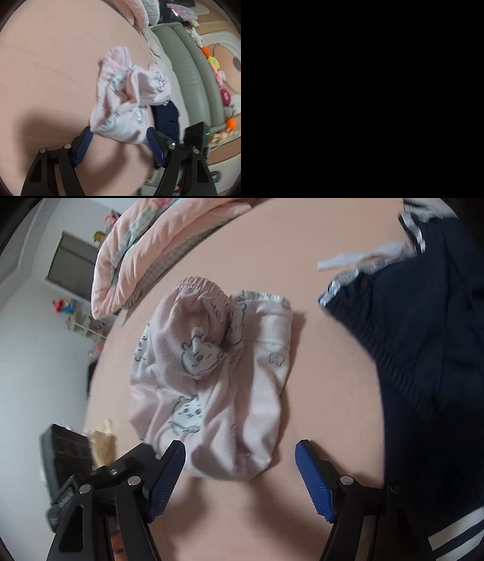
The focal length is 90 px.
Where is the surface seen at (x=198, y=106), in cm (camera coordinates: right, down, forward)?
(78.9, 3.2, 68.7)

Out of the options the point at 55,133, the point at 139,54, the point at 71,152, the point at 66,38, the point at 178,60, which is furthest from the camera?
the point at 178,60

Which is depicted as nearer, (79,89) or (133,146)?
(79,89)

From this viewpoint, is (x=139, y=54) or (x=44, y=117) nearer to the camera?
(x=44, y=117)

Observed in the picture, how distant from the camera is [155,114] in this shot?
1.065ft

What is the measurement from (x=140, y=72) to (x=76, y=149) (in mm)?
127

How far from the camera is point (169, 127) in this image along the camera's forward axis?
0.310 meters

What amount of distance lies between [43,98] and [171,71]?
928 mm

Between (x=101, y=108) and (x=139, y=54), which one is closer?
(x=101, y=108)

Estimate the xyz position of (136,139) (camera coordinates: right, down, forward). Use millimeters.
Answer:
(30, 64, 153)

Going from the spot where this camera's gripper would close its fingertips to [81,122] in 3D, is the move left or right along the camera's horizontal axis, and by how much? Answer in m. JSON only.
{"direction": "left", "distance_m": 0.052}

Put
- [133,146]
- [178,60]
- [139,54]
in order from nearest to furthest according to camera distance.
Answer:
[133,146], [139,54], [178,60]

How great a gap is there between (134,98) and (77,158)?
10.3 centimetres

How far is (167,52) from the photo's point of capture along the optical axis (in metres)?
0.909

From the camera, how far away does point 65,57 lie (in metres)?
0.120

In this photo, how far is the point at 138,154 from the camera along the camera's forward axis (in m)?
0.204

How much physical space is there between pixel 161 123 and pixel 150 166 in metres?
0.152

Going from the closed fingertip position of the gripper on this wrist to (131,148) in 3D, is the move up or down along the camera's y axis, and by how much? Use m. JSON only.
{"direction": "down", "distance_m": 0.064}

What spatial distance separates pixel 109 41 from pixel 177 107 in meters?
0.597

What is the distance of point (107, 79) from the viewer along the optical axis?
15.8 cm

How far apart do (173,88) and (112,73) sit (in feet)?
2.148

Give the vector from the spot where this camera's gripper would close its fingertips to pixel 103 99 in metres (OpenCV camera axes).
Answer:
(-0.025, -0.041, 0.018)

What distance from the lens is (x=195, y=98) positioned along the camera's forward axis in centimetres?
70.6

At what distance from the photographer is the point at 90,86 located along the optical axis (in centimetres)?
14.9

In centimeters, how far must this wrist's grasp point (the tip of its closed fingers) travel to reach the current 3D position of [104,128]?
2.2

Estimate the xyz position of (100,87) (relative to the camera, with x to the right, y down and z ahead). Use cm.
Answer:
(-3.2, -2.8, 15.5)

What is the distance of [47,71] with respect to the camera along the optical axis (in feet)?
0.312
